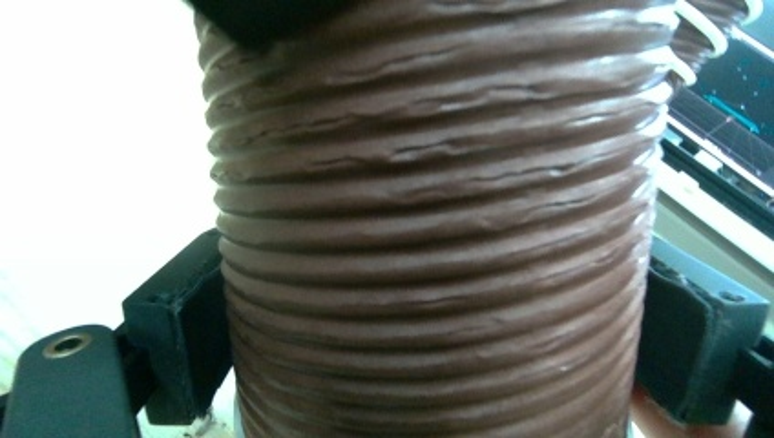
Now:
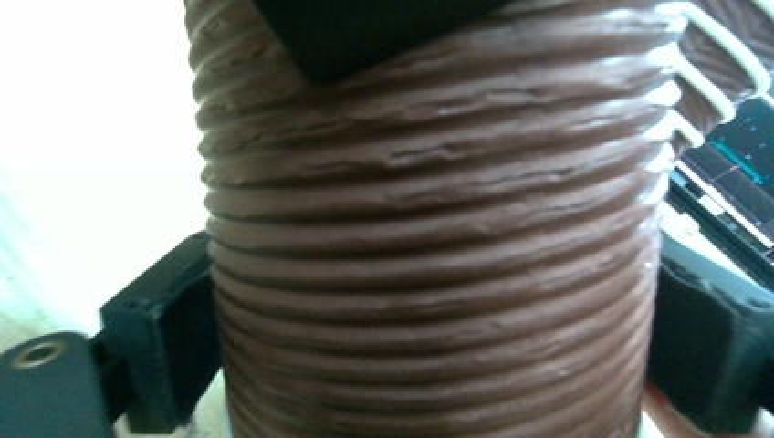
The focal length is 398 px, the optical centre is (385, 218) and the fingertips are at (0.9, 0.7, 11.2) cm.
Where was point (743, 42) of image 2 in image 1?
[701, 10]
